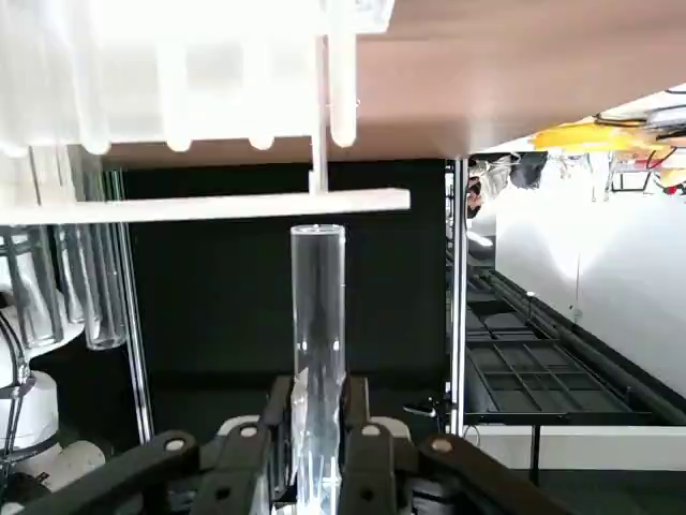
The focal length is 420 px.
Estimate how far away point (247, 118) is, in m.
0.180
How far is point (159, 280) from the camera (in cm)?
144.6
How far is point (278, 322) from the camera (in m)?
1.460
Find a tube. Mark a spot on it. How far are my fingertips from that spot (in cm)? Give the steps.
Where the fingertips would meet: pixel (322, 398), depth ~ 15.6 cm
Tube: pixel (317, 246), depth ~ 13.6 cm
Ahead = object depth - fingertip depth = 13.6 - 15.6 = -2.0 cm
Right of the fingertips ~ -0.1 cm
Down from the fingertips ~ -5.6 cm
Distance = sqrt(ahead**2 + right**2 + down**2) = sqrt((-2.0)**2 + (-0.1)**2 + (-5.6)**2) = 5.9 cm
